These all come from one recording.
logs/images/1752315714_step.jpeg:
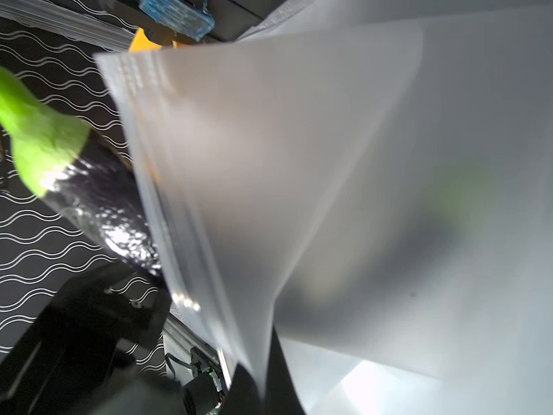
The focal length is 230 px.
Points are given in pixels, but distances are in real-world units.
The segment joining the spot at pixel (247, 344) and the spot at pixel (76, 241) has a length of 658 millimeters.
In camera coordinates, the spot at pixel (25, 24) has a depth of 473 millimeters.
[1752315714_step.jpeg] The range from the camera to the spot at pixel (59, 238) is 511 millimeters.
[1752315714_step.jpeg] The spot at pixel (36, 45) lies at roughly 486 millimeters from the camera.
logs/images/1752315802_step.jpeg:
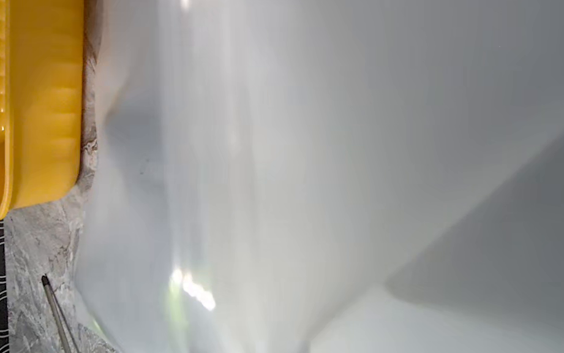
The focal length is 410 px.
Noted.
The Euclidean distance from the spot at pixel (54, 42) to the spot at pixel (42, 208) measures 217 millimeters.
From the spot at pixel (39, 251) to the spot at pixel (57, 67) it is 246 millimeters.
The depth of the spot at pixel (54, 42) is 368 millimeters.
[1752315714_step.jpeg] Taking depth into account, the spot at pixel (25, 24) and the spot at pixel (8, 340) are 635 millimeters apart.
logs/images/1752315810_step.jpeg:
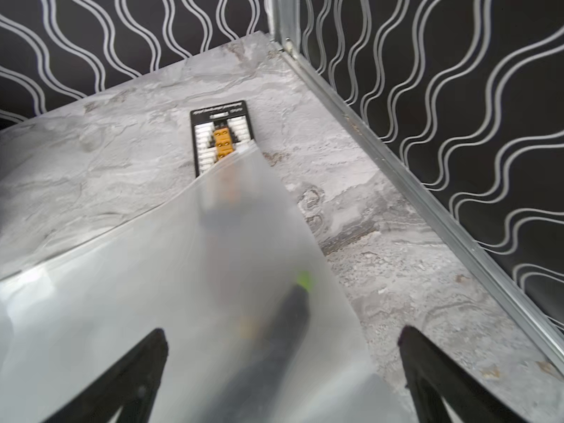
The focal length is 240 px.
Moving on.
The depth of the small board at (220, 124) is 273 millimeters.
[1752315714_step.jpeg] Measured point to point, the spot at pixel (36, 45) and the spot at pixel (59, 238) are 412 millimeters apart.
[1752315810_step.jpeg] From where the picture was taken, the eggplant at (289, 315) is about 201 millimeters away.
